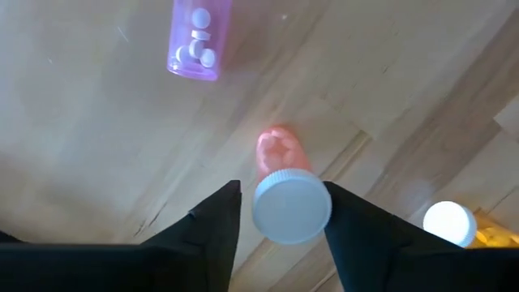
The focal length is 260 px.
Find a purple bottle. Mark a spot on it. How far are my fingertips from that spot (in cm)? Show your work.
Where the fingertips would meet: pixel (285, 194), depth: about 11.0 cm
Purple bottle: pixel (200, 15), depth: about 11.5 cm
Ahead = object depth - fingertip depth = 11.5 - 11.0 = 0.5 cm
Right of the fingertips: about -3.7 cm
Down from the fingertips: about -7.7 cm
Total distance = sqrt(ahead^2 + right^2 + down^2) = sqrt(0.5^2 + (-3.7)^2 + (-7.7)^2) = 8.6 cm
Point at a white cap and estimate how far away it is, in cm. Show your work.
Position in the image: (293, 199)
Edges: (253, 206), (331, 206)
Size in the image = 331 - 253 = 78 px
True size: about 2.5 cm
Depth = focal length * true size / size in the image = 260 * 2.5 / 78 = 8.3 cm
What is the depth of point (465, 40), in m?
0.13
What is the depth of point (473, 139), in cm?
14.9
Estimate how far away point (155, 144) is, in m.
0.14
